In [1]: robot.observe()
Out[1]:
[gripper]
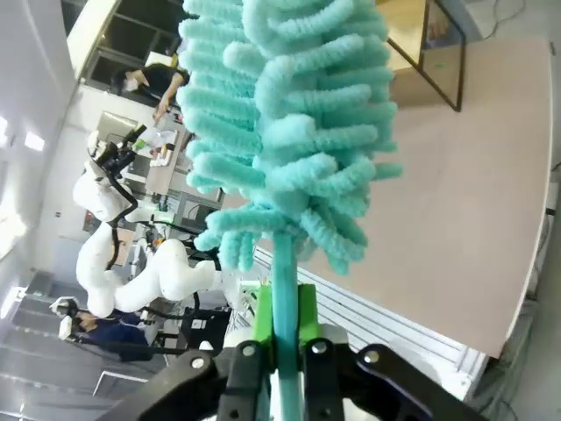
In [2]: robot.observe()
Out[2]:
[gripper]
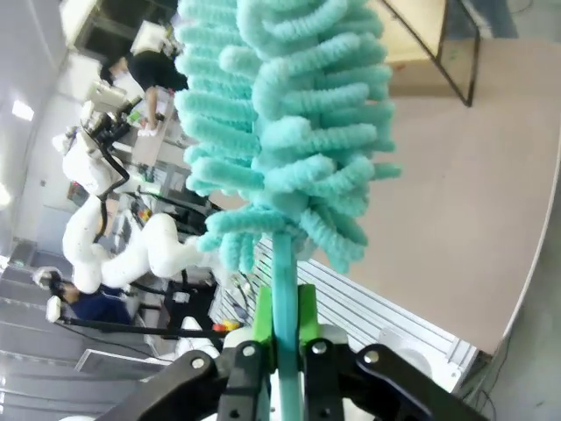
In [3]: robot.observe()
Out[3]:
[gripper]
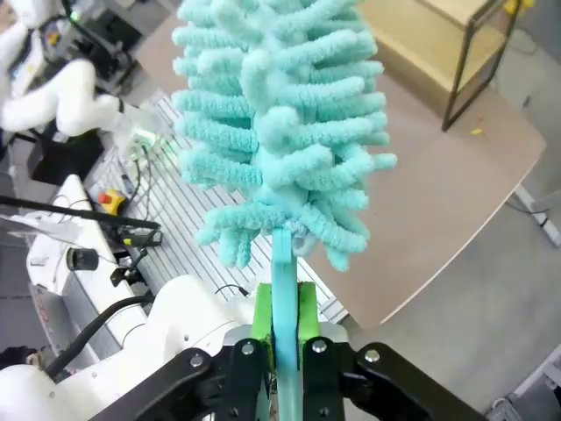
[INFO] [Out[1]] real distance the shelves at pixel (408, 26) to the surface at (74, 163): 680 centimetres.
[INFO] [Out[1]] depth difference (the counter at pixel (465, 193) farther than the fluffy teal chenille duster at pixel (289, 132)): 40 centimetres.
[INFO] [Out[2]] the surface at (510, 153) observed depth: 44 centimetres.
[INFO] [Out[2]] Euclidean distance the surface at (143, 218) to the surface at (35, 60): 315 centimetres.
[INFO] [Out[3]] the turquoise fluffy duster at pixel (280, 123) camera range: 9 centimetres.
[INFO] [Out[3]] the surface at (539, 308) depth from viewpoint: 110 centimetres.
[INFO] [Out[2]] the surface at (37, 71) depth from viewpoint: 333 centimetres.
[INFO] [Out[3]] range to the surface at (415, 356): 131 centimetres.
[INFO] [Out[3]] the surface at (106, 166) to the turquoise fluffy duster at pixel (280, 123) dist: 130 centimetres.
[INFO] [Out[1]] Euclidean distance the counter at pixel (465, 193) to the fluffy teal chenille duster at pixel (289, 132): 52 centimetres.
